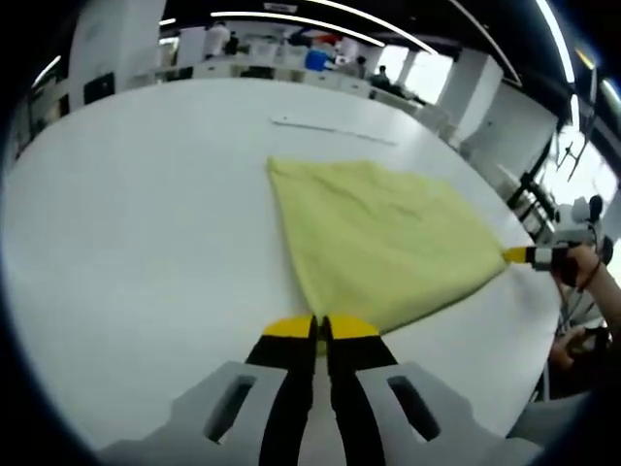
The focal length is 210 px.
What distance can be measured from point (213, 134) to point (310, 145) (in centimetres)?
15.5

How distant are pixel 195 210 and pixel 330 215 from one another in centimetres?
12.6

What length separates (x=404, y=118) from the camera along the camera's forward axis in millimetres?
778

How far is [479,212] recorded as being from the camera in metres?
0.336

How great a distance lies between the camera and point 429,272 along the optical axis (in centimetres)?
17.0

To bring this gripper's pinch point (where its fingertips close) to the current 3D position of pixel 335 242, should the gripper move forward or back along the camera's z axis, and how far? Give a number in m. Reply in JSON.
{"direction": "forward", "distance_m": 0.044}

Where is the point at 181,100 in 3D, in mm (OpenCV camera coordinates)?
(-362, -339, 379)

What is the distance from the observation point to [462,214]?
0.279 meters

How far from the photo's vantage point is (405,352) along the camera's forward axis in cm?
12.2

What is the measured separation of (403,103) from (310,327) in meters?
2.963

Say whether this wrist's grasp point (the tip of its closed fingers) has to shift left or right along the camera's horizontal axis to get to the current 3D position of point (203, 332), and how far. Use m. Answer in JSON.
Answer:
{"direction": "left", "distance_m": 0.069}

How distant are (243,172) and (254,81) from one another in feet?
2.335

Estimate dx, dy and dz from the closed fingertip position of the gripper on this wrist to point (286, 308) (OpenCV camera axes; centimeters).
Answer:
(-1.9, 0.3, 0.5)

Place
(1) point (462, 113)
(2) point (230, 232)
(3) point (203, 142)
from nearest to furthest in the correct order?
(2) point (230, 232)
(3) point (203, 142)
(1) point (462, 113)

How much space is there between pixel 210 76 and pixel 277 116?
6.287 ft

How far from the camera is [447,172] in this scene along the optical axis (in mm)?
433

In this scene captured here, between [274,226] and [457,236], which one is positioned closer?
[274,226]

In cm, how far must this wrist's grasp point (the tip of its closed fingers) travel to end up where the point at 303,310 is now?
1.1

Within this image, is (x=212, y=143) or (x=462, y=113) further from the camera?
(x=462, y=113)

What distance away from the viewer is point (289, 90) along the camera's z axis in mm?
599

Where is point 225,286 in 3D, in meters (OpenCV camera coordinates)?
(-0.064, 0.040, 0.128)

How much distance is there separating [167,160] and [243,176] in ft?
0.376

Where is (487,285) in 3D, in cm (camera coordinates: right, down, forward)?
(21.9, 7.5, 19.2)

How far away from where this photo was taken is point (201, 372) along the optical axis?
8.4 cm

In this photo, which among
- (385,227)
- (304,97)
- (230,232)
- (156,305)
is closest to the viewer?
(156,305)

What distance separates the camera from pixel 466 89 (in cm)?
274.7

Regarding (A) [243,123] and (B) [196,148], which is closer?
(B) [196,148]
